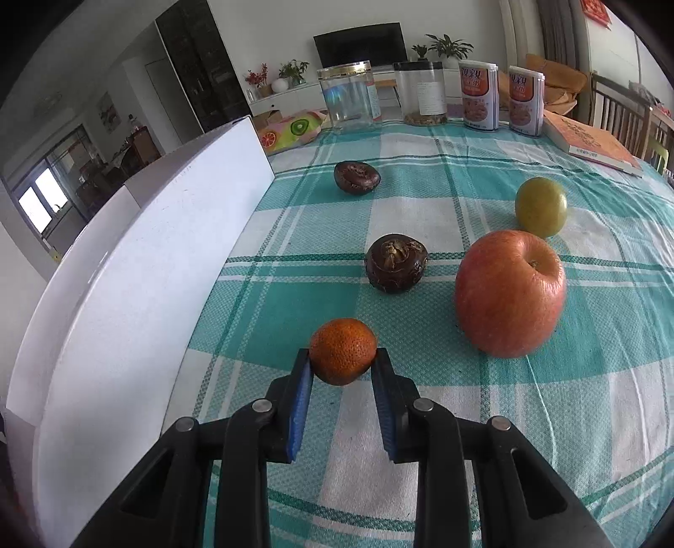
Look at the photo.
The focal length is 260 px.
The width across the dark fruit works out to 1.6 in.
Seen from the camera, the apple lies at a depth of 3.8 in.
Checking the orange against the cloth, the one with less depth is the orange.
